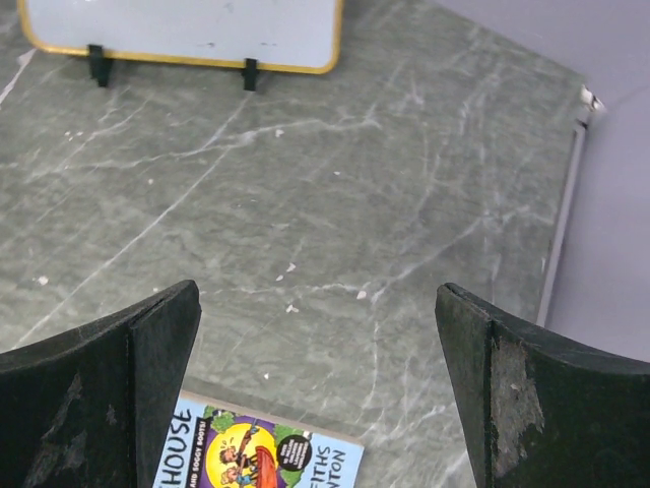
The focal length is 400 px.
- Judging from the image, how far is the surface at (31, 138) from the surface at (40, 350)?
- 40.3 cm
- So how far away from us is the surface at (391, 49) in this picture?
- 48.1 cm
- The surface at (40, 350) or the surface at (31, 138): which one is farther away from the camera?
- the surface at (31, 138)
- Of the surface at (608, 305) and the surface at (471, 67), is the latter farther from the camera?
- yes
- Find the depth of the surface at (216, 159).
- 41.4 cm
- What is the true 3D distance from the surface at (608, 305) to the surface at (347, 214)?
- 28.9 cm
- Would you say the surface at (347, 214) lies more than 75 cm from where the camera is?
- no
